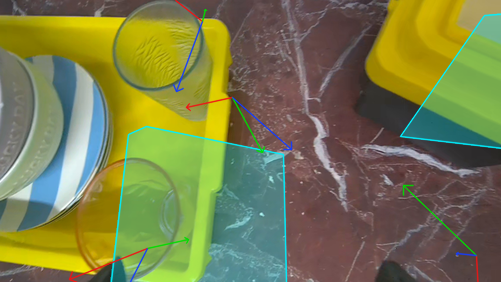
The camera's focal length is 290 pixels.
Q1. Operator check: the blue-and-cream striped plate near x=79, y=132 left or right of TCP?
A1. left

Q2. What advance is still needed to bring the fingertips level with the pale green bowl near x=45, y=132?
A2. 198 mm

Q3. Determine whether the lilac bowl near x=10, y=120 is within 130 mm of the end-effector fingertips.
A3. nope

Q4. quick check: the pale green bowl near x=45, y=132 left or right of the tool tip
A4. left

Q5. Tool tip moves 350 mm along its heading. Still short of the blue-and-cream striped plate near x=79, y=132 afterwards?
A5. nope

